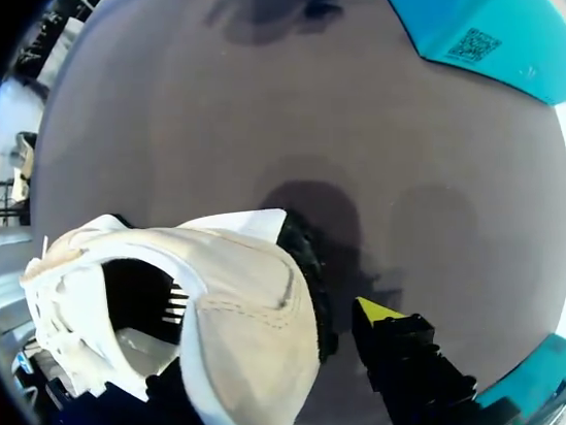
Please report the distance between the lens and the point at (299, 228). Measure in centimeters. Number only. 13.4
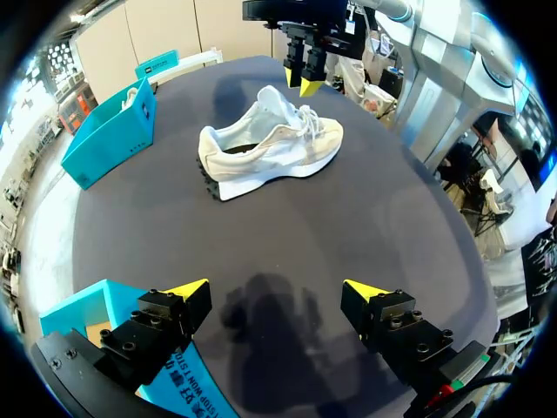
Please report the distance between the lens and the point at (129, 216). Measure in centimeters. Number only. 29.6
